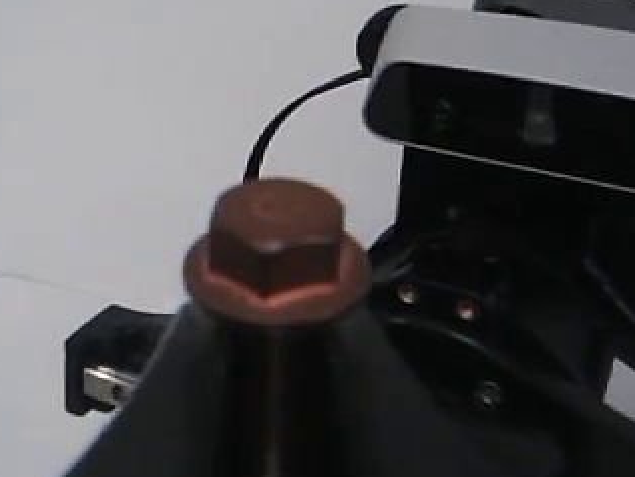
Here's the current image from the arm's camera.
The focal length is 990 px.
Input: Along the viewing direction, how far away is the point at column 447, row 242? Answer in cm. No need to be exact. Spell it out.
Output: Twenty-four centimetres
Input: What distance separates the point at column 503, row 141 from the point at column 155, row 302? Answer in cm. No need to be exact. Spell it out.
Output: Fifty-eight centimetres
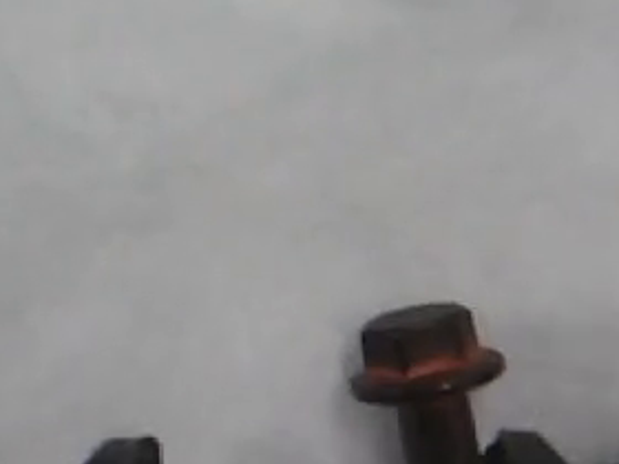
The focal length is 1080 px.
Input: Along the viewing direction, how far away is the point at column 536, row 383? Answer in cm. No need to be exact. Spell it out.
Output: Fifteen centimetres
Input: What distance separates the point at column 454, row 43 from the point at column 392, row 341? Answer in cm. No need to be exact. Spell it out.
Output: Four centimetres
